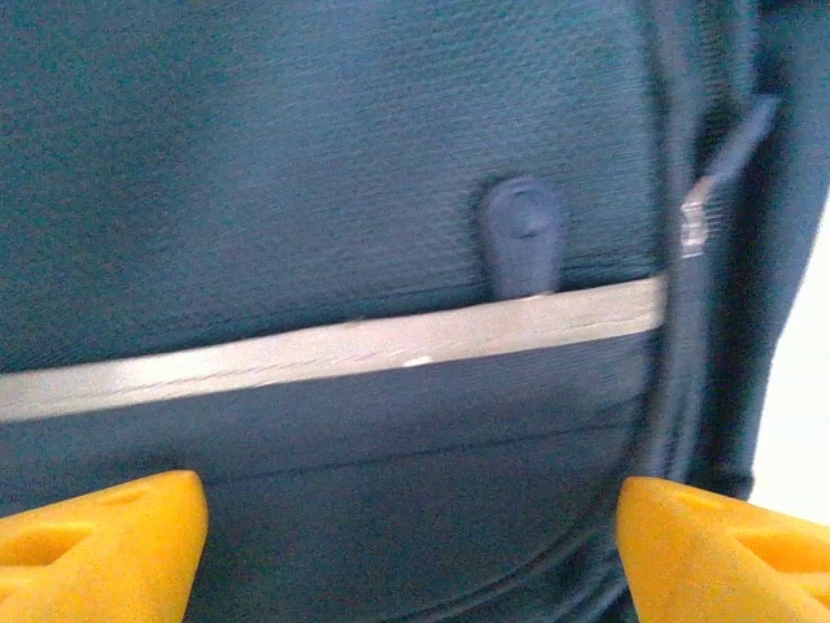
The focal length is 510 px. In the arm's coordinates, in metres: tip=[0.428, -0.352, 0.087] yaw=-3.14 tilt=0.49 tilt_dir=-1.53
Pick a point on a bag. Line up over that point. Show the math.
Bag: at (416, 271)
Where the gripper would land: (411, 489)
Offset right in the image ≈ 0.001 m
Offset up in the image ≈ 0.042 m
Image right, in the arm's axes = (cos(yaw), sin(yaw)) = (cos(-3.14), sin(-3.14)) = (-1.000, -0.002)
Image up, in the arm's axes = (-sin(yaw), cos(yaw)) = (0.002, -1.000)
Move = offset right · image right + offset up · image up = 0.001 · (-1.000, -0.002) + 0.042 · (0.002, -1.000) = (-0.001, -0.042) m
Goal = tip + move = (0.428, -0.352) + (-0.001, -0.042) = (0.427, -0.394) m
Length of the move = √((-0.001)² + (-0.042)²) = 0.042 m
Lined up before moving (within 0.02 m)? 0.042 ≥ 0.02, so no
